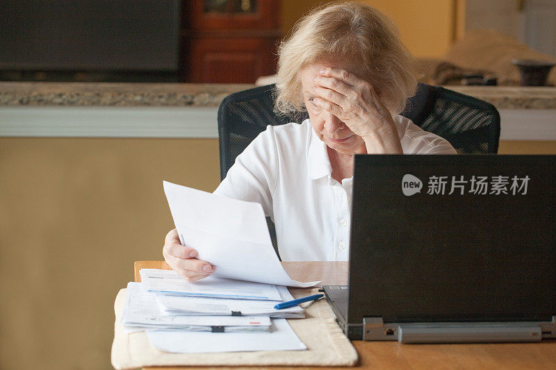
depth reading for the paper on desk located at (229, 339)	4.2 feet
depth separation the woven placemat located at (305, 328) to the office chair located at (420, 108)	2.3 feet
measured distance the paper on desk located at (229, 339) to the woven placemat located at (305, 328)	0.4 feet
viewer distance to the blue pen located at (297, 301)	4.7 feet
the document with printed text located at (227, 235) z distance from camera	4.7 feet
